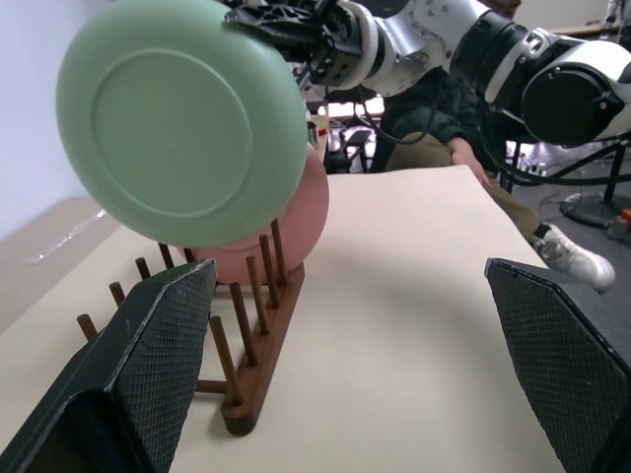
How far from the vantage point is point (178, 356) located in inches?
3.05

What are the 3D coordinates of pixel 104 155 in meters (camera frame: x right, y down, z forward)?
(-0.135, -0.053, 0.244)

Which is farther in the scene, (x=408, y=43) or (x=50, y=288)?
(x=50, y=288)

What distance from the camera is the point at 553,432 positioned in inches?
2.96

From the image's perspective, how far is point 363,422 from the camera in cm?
27.6

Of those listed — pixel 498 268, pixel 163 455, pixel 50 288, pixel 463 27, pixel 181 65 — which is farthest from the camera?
pixel 50 288

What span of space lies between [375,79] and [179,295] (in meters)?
0.321

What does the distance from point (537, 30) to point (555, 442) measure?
32.0cm

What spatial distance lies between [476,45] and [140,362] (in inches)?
13.58

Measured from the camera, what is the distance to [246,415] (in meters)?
0.271

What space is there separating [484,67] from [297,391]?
30.3 centimetres

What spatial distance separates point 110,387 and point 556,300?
0.079 meters

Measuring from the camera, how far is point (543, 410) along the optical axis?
0.078 metres

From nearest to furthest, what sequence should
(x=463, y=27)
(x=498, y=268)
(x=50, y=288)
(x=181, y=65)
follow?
(x=498, y=268) < (x=181, y=65) < (x=463, y=27) < (x=50, y=288)

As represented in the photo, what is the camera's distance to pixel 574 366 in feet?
0.223

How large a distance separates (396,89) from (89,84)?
260 millimetres

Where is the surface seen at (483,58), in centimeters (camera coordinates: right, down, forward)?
(13.6, -14.6, 31.1)

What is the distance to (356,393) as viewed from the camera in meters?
0.298

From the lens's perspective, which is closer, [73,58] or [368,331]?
[73,58]

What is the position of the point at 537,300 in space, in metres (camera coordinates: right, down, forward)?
(0.047, 0.013, 0.081)

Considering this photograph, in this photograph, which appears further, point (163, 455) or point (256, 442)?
point (256, 442)

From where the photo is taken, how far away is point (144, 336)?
0.065 m

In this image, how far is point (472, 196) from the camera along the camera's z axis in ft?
1.912
